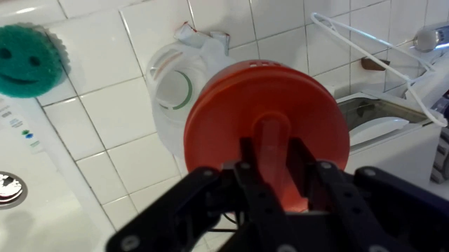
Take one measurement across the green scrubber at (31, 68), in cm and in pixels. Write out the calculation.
Physical size ≈ 9.4 cm
Edge pixels: (31, 28), (31, 97)
Size in the image = 97 - 28 = 69 px
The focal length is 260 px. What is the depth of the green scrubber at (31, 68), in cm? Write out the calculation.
Depth = focal length * physical size / size in the image = 260 * 9.4 / 69 = 35.4 cm
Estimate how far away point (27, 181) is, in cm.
64.5
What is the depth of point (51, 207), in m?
0.687
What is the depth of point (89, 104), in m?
0.439
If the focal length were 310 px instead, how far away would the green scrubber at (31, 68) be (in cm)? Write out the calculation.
Depth = focal length * physical size / size in the image = 310 * 9.4 / 69 = 42.2 cm
